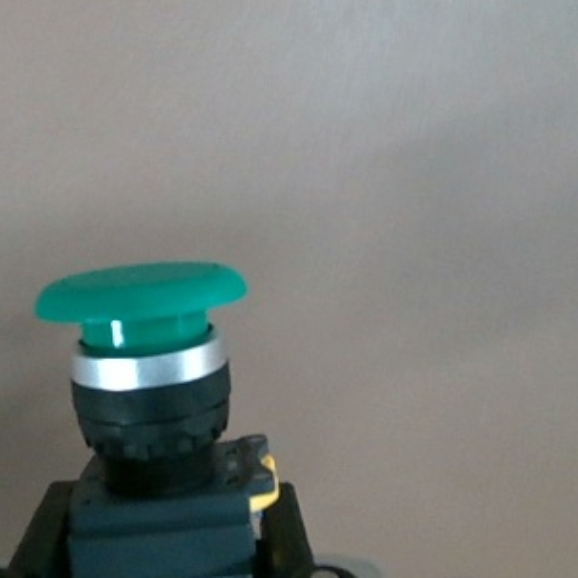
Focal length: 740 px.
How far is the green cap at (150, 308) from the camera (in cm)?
12.9
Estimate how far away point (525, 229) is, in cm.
28.0
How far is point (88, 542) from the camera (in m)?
0.127
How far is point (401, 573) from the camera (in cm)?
29.9
